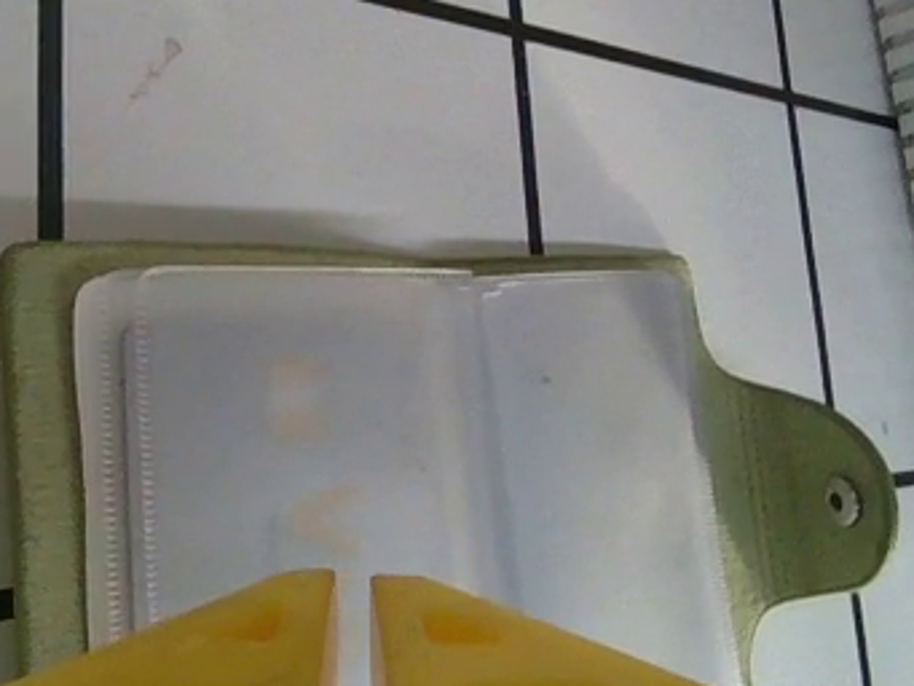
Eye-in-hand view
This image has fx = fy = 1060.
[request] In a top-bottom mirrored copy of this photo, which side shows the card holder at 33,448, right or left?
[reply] Left
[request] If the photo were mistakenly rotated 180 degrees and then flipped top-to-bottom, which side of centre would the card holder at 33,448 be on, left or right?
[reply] Right
